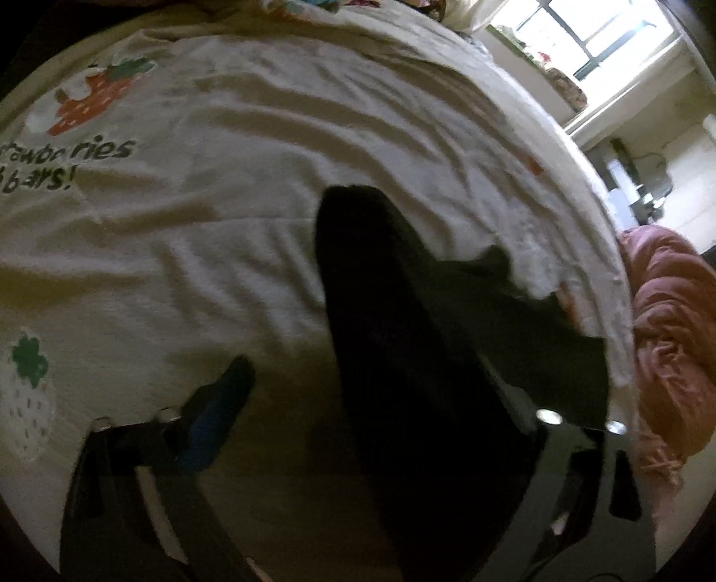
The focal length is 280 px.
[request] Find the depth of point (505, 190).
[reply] About 30.5 centimetres.
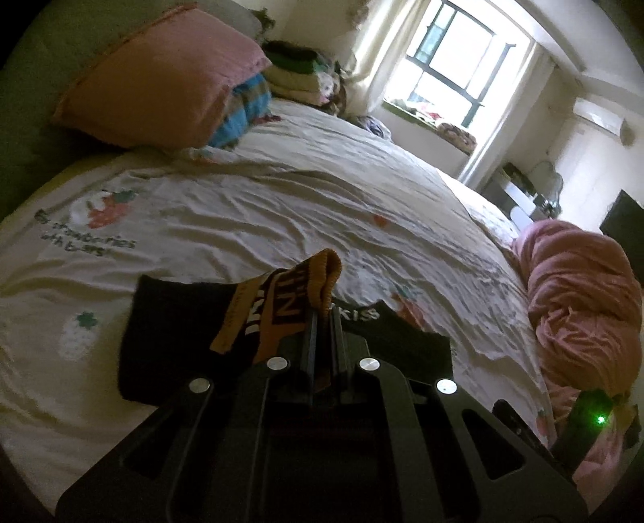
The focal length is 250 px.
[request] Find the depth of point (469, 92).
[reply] About 245.0 centimetres.
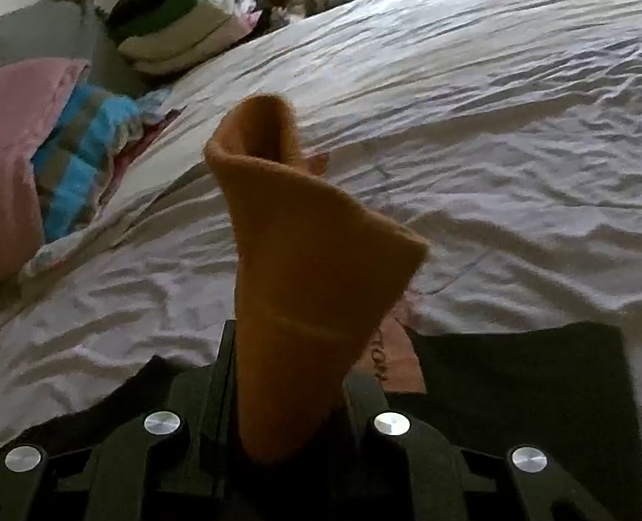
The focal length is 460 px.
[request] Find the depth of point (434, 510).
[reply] About 5.7 centimetres.
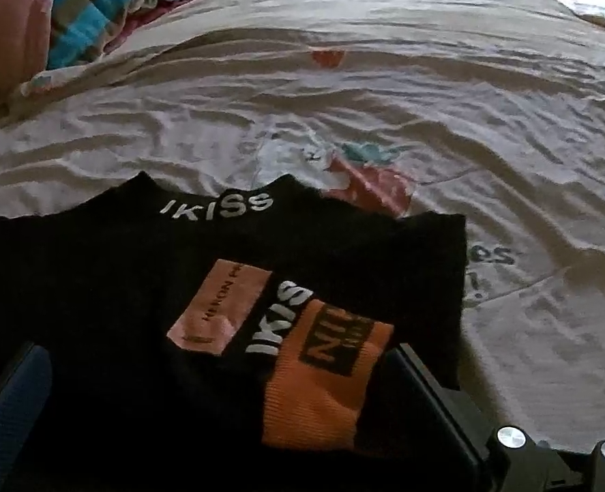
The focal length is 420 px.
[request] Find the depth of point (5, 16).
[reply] About 48.8 centimetres.
